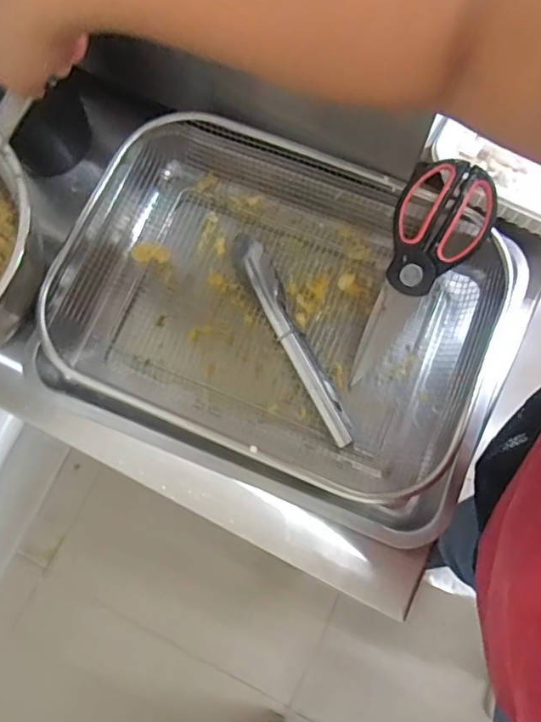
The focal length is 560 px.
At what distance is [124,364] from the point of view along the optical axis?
1.745 feet

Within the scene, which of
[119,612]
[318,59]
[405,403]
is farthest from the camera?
[119,612]

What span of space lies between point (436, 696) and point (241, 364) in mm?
1034

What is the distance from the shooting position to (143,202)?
584mm

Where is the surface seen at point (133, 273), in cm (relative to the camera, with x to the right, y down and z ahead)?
(-13.3, -8.6, 54.8)

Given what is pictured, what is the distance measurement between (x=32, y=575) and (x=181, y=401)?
90.7 centimetres

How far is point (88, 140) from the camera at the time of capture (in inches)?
23.80

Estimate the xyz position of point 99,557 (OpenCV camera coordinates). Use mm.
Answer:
(-374, 431, 1235)

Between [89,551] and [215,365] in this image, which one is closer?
[215,365]

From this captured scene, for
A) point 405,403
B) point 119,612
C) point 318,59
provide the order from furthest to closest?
point 119,612 → point 405,403 → point 318,59

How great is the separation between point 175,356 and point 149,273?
0.284 ft

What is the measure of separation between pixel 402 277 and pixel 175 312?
217 mm

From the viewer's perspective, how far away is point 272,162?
0.529 meters

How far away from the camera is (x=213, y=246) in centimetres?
55.4

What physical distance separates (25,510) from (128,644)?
0.357 metres

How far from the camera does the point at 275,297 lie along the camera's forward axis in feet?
1.654

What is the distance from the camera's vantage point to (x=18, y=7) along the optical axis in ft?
0.902

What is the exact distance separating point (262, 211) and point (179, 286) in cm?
11.2

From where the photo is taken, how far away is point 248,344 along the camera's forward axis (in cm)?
54.0

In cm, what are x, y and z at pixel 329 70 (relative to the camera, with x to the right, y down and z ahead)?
(3.0, -14.8, 28.6)

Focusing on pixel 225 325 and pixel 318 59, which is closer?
pixel 318 59

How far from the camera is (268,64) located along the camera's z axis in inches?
11.53

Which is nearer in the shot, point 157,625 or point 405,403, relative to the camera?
point 405,403
